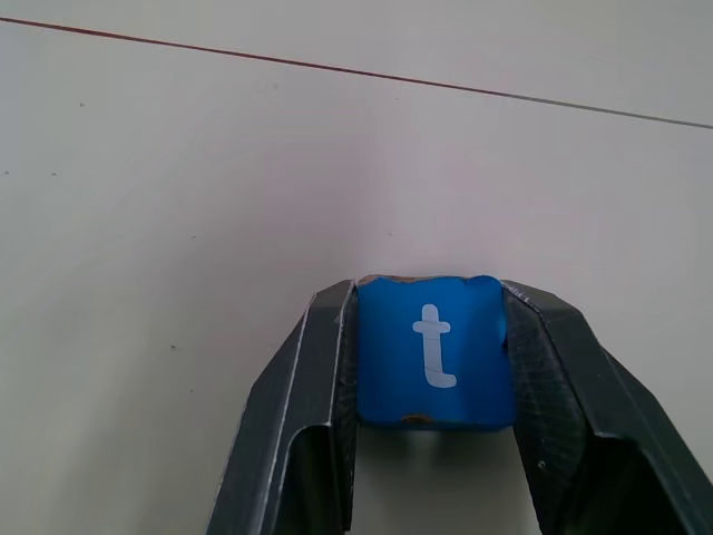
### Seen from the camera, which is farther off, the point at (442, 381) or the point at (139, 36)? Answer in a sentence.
Seen from the camera, of the point at (442, 381) and the point at (139, 36) the further one is the point at (139, 36).

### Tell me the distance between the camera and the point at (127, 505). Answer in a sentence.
Looking through the camera, the point at (127, 505) is about 8.2 cm away.

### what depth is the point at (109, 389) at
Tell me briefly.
The depth at the point at (109, 389) is 9.3 cm.

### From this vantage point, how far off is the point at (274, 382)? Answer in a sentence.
The point at (274, 382) lies at roughly 6.6 cm from the camera.

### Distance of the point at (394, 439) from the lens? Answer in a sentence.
The camera sees the point at (394, 439) at a depth of 9.7 cm.

